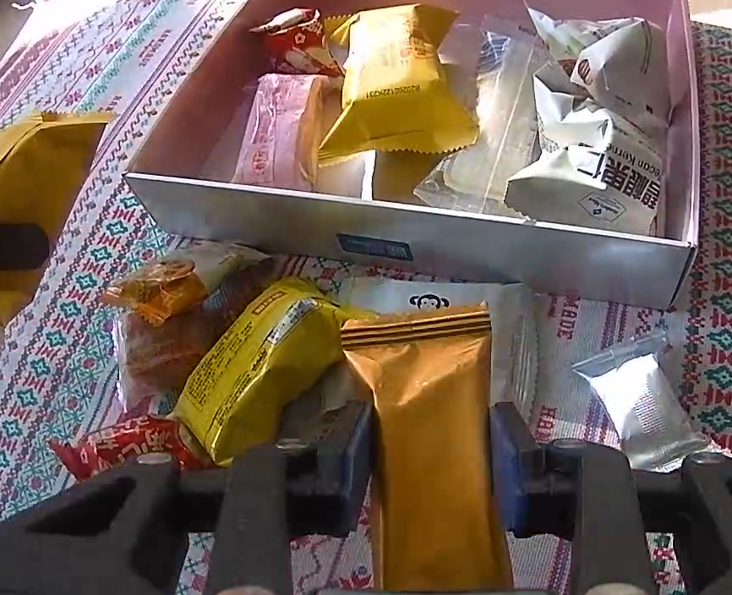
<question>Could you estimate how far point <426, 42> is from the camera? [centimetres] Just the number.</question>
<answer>28.4</answer>
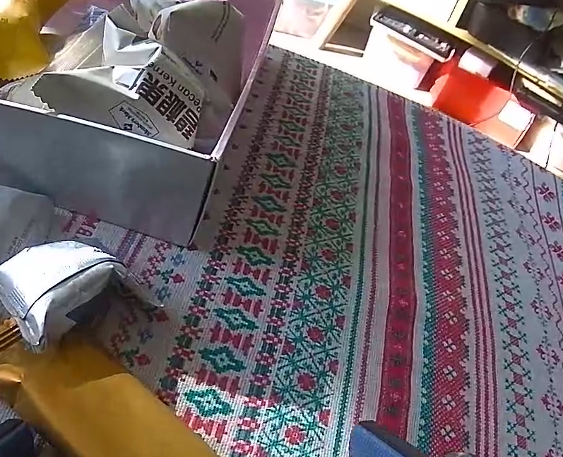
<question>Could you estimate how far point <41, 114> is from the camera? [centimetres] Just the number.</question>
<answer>16.9</answer>
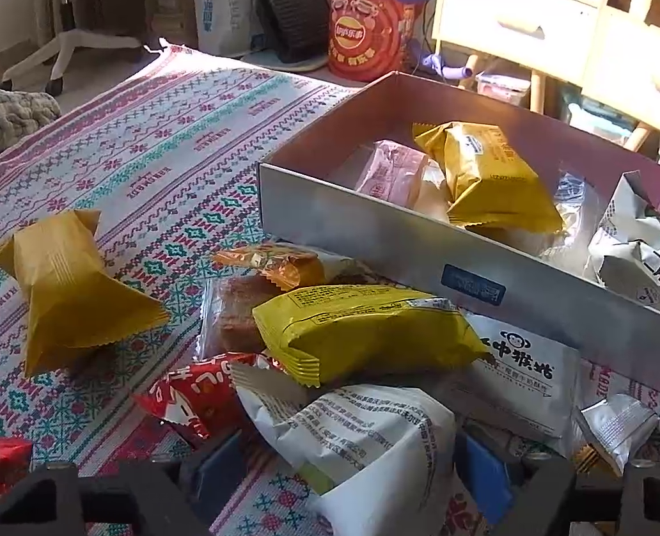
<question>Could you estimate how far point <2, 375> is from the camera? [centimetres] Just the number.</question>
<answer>19.4</answer>
